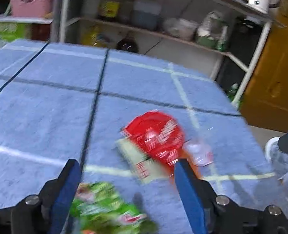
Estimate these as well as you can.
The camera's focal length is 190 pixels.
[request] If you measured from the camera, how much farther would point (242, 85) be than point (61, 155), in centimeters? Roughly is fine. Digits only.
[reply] 78
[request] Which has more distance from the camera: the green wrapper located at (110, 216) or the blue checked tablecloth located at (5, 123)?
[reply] blue checked tablecloth
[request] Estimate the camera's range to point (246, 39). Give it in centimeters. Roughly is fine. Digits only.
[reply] 105
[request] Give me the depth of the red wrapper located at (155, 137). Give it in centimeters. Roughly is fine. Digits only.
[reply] 22
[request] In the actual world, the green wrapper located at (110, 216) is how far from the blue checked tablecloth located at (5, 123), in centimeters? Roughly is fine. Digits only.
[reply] 18
